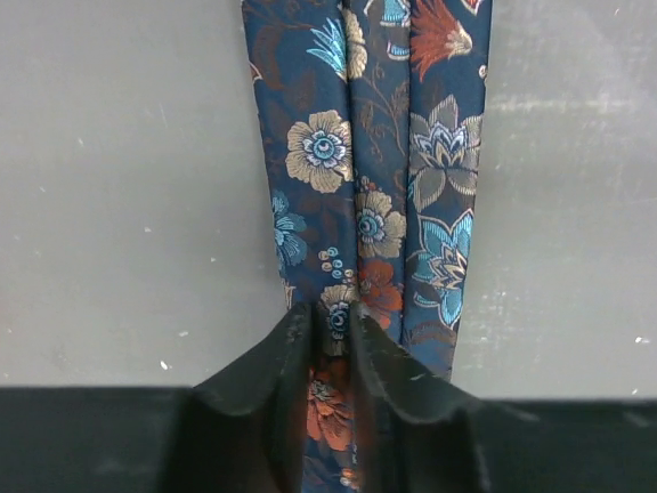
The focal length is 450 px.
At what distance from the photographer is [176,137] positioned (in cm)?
15.5

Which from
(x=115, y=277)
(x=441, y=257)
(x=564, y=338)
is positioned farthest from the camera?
(x=115, y=277)

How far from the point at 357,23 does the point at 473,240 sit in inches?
3.00

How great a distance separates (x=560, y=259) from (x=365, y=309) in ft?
0.219

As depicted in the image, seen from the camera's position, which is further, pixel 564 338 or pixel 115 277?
pixel 115 277

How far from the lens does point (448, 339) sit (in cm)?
14.4

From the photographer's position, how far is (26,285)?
0.636ft

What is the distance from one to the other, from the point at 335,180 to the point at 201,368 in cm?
11.3

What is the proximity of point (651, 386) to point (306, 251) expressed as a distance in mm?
132

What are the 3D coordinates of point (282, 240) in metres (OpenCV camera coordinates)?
(-0.014, -0.002, 0.133)

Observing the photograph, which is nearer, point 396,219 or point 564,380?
point 396,219

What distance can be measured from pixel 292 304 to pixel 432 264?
45mm

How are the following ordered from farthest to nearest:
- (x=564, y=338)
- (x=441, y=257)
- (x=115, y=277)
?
(x=115, y=277)
(x=564, y=338)
(x=441, y=257)

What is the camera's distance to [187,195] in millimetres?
163

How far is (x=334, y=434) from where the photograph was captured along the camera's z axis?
140mm

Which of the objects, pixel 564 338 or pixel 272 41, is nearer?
pixel 272 41

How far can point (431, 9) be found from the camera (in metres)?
0.115

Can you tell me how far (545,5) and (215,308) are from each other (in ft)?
0.491

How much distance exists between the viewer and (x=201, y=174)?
0.159 meters

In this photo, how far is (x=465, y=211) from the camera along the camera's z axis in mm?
129

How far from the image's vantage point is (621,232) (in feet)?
0.454

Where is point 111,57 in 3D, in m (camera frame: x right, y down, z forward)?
(-0.073, -0.063, 0.150)

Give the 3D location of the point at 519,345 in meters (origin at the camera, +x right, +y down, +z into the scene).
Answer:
(0.069, 0.035, 0.159)
